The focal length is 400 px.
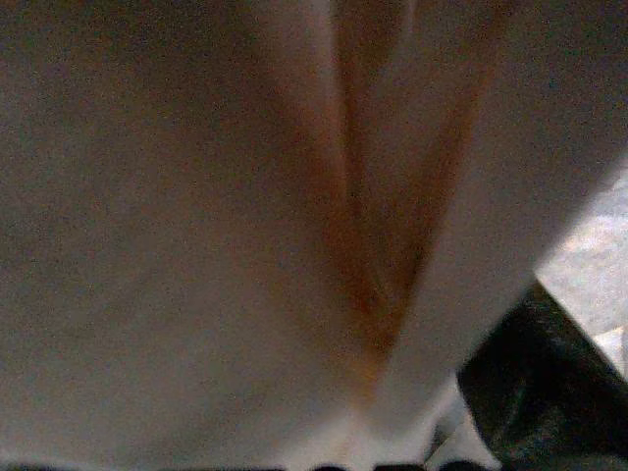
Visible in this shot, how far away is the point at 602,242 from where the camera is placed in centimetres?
70.3

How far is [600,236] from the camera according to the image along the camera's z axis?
0.708 m

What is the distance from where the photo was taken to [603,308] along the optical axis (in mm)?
660
